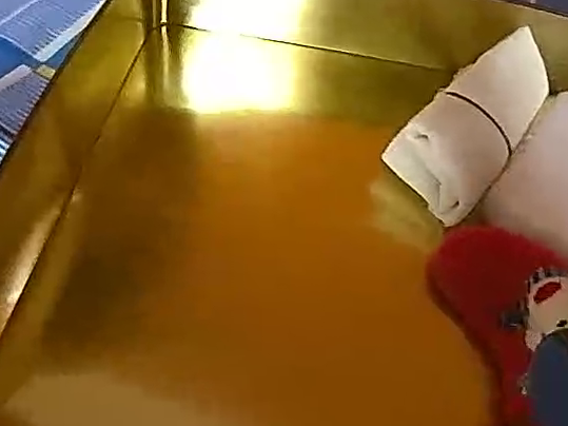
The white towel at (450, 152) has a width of 0.040 m.
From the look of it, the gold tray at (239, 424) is 0.204 m from the camera.
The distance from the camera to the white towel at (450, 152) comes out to 0.254 m.
